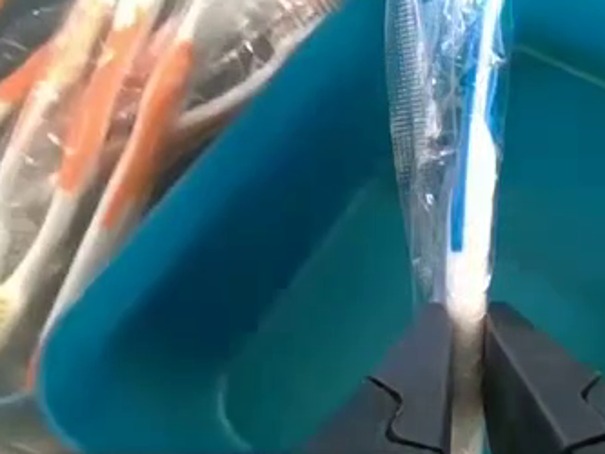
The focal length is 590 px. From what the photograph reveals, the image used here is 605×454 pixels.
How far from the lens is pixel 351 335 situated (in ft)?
0.604

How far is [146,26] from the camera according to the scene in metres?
0.180

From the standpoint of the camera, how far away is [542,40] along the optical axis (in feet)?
0.645

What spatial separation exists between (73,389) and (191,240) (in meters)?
0.040

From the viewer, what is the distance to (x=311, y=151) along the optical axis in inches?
6.63

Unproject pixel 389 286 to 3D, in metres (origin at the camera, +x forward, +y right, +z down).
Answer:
(0.187, 0.028, 0.019)

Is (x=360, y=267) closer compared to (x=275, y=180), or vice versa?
(x=275, y=180)

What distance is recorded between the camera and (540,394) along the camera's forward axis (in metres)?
0.065

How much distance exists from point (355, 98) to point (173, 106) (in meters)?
0.054

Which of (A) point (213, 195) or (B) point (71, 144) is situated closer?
(A) point (213, 195)

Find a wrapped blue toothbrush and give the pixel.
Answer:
(455, 133)

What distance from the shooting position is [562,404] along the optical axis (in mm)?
63

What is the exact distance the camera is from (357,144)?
184mm

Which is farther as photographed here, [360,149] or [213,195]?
[360,149]

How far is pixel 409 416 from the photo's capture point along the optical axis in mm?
63

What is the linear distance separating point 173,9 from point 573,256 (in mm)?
140

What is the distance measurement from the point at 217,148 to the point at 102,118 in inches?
2.21

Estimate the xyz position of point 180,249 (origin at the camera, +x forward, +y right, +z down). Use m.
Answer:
(0.147, -0.028, 0.005)
